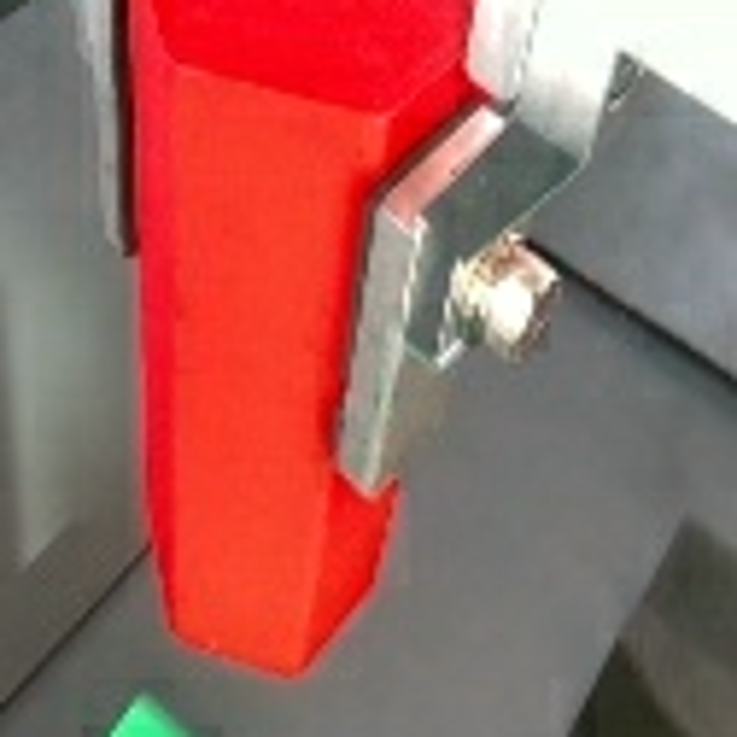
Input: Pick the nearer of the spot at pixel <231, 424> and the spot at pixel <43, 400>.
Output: The spot at pixel <231, 424>
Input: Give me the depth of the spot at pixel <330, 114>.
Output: ~114 mm
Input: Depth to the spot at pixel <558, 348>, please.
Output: ~604 mm
